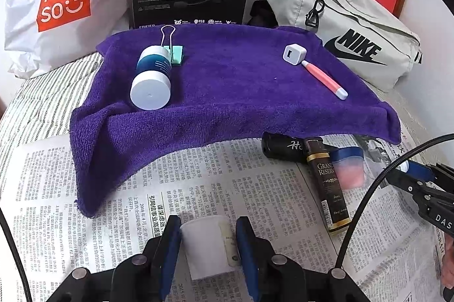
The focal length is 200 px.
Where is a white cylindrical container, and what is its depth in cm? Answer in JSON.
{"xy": [209, 248], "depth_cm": 9.5}
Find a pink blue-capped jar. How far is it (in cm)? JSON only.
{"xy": [350, 166], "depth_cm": 13.9}
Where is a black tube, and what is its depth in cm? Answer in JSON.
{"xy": [283, 146], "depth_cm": 15.4}
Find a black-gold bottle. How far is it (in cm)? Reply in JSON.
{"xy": [329, 186], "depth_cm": 13.2}
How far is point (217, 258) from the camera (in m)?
0.094
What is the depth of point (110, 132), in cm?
12.0
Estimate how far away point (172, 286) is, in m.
0.103
